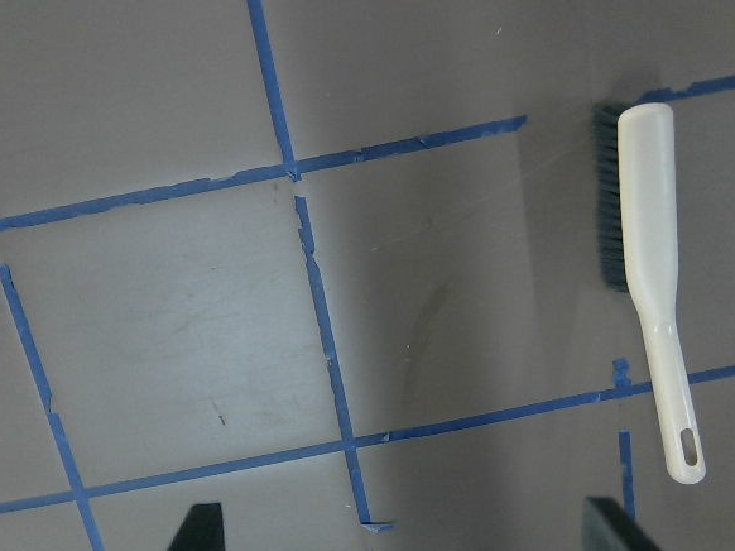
Operator: Do we move right or left to line up with the brush handle at (645, 139)?
A. left B. right
Robot: B. right
Operator: What forward advance puts the fingertips level with the brush handle at (645, 139)?
A. 14.0 cm B. 93.0 cm C. 49.5 cm D. 26.3 cm
Robot: D. 26.3 cm
